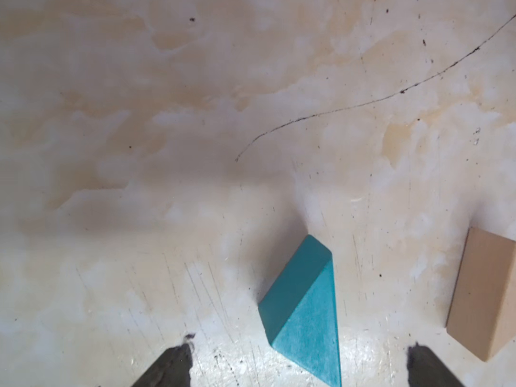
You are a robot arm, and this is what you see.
Seen from the wrist camera, if a straight sideways move brings the gripper against the bare wedge at <491, 293>, which side of the bare wedge at <491, 293>, right or left, gets touched? -> Left
From the camera's view, does putting your hand on the left side of the teal wedge at <301, 313> and pushing move the teal wedge at <301, 313> toward the bare wedge at <491, 293>? -> Yes
